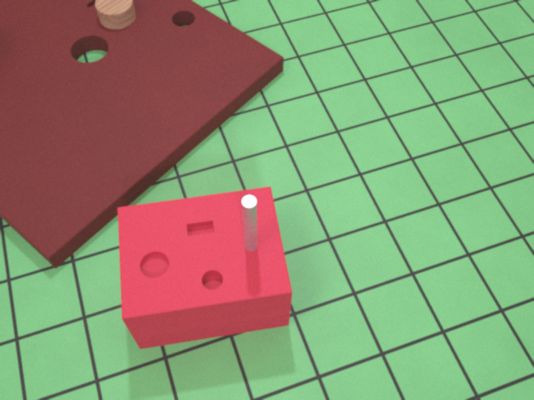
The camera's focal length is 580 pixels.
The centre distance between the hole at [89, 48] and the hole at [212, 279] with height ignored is 223 mm.
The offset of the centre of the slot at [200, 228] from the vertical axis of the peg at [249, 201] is 29 mm.
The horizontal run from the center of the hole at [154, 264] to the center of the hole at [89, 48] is 203 mm.
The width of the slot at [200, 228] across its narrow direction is 7 mm.
